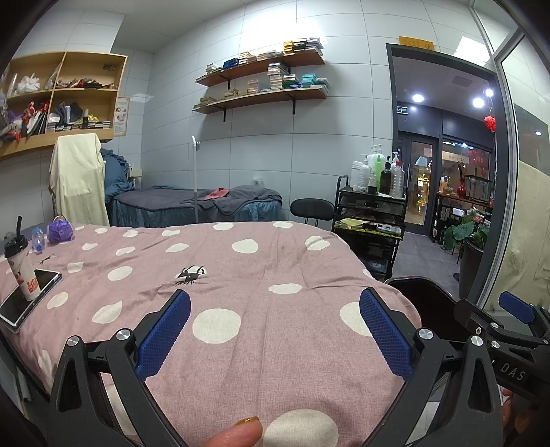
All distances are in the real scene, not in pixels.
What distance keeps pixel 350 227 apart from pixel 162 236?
2.425ft

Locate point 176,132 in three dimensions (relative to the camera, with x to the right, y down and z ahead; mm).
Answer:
(-1153, -1129, 2051)

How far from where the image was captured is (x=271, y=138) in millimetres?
1566

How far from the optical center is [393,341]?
71 mm

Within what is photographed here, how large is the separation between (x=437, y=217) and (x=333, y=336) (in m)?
4.480

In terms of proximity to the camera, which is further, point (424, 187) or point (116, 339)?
point (424, 187)

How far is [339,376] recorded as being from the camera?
0.557ft

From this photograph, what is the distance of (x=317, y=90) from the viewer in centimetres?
115.1

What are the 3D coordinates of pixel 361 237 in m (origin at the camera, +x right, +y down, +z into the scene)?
(0.423, 0.031, 0.990)

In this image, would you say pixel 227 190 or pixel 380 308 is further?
pixel 227 190

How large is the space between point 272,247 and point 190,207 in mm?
737

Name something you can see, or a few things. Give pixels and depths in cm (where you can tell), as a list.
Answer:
- polka-dot bed (261, 275): 47.7 cm
- phone (17, 306)

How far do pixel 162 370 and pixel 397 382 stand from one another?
0.266m

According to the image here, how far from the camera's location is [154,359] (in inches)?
2.60

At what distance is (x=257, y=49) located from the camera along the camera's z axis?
52.33 inches

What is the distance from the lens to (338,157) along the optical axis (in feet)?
4.509

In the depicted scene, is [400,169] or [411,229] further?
[411,229]

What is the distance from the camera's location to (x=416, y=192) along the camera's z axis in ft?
11.954
